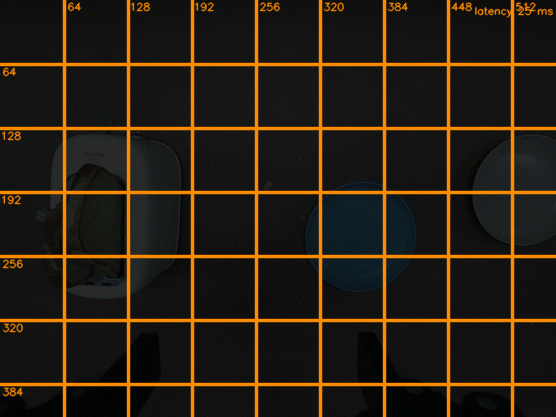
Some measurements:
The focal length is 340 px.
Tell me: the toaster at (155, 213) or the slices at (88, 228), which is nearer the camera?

the slices

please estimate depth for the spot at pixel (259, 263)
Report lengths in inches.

24.4 inches

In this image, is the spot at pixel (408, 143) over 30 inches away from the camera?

no

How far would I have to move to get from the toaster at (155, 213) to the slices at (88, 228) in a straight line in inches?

4.4 inches

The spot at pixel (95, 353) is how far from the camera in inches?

24.9 inches

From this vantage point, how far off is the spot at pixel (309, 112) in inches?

23.2 inches

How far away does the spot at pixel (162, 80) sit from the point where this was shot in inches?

22.6 inches

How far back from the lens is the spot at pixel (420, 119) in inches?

23.4 inches

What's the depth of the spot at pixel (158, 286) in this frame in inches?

24.4 inches

